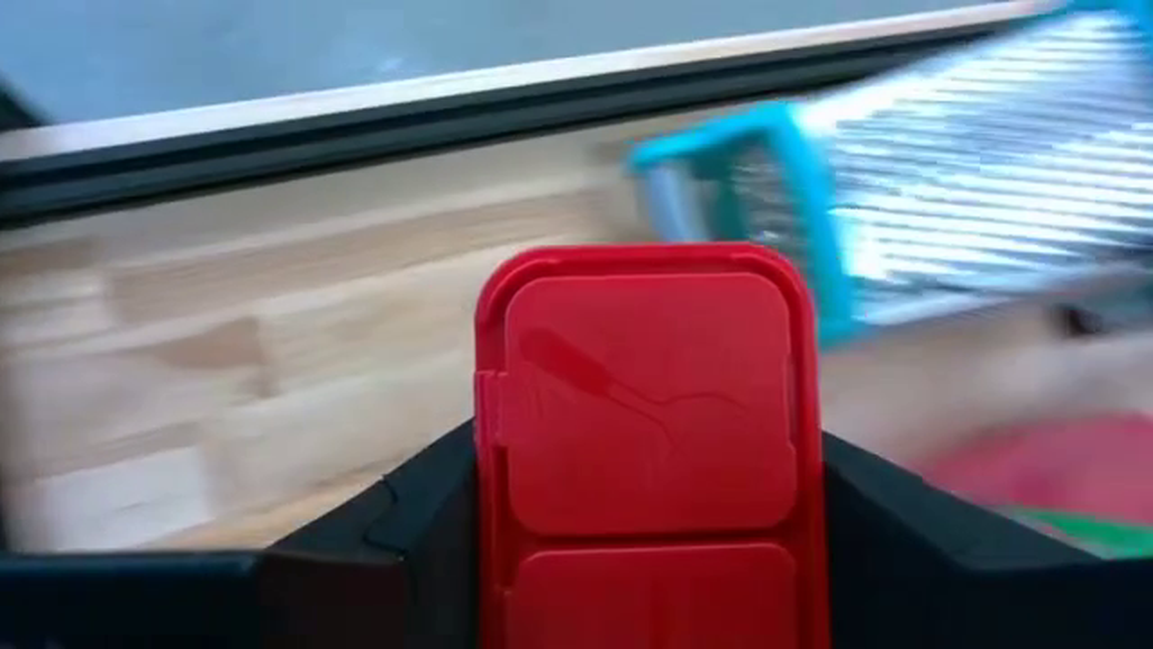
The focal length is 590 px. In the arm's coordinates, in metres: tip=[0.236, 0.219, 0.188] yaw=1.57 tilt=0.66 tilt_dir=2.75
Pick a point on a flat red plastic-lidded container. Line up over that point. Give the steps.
Flat red plastic-lidded container: pixel (645, 433)
Spot straight below the gripper: (635, 432)
Gap right in the picture ≈ -0.012 m
Gap up in the picture ≈ -0.003 m
Picture right, in the arm's axes = (cos(yaw), sin(yaw)) = (cos(1.57), sin(1.57)) = (0.001, 1.000)
Picture up, in the arm's axes = (-sin(yaw), cos(yaw)) = (-1.000, 0.001)
Move = gap right × picture right + gap up × picture up = -0.012 × (0.001, 1.000) + (-0.003) × (-1.000, 0.001) = (0.003, -0.012) m
Target = tip + move = (0.236, 0.219) + (0.003, -0.012) = (0.239, 0.207) m
Distance to move = √(0.003² + (-0.012)²) = 0.012 m
Lined up before the move (within 0.02 m)? 0.012 < 0.02, so yes
